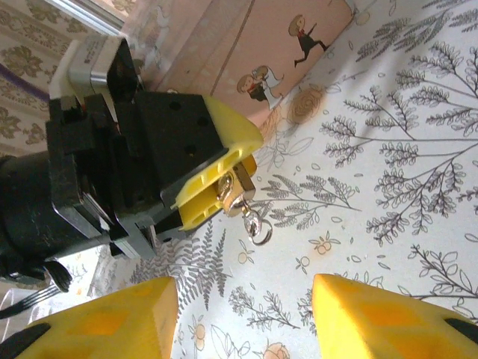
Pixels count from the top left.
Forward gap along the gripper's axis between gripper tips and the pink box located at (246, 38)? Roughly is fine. Approx. 5 in.
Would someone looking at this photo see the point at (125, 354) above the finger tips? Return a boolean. False.
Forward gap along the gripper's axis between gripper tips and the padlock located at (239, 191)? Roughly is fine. Approx. 3 in.
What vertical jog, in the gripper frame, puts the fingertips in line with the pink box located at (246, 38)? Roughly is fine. Up 3 in.
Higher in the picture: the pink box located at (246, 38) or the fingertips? The pink box located at (246, 38).
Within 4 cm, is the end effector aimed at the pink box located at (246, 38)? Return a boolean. False
